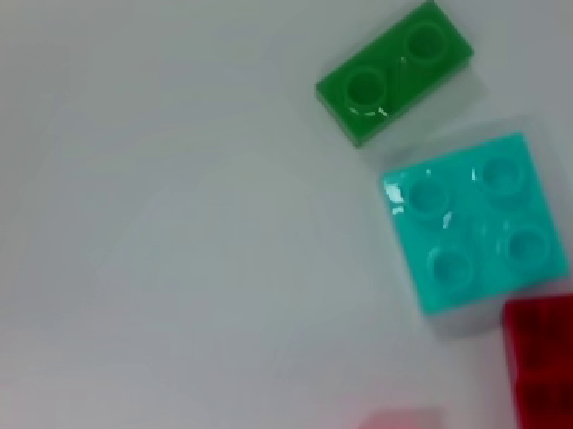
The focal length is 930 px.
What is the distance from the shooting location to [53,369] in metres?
0.209

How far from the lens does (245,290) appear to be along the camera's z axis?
0.208m

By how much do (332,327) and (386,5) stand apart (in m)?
0.073

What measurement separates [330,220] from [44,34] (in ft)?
0.256

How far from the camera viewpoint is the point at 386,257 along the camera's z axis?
0.207 m

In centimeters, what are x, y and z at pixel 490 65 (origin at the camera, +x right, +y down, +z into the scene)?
(4.5, -3.3, 20.7)

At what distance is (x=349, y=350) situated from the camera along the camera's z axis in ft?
0.675

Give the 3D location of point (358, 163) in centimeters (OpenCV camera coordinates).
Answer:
(1.6, -1.1, 20.8)

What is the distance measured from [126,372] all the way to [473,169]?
87mm

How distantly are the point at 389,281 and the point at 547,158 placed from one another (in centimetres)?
4.3

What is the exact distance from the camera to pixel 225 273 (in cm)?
20.8

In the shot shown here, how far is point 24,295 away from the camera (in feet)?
0.689

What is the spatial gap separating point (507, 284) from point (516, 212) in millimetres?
15

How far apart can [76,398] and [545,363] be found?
0.100 metres

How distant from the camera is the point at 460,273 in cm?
19.6

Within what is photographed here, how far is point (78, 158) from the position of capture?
8.30 inches

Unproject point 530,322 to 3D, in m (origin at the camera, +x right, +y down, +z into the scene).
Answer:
(0.050, 0.022, 0.197)

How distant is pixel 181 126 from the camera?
21.0 centimetres
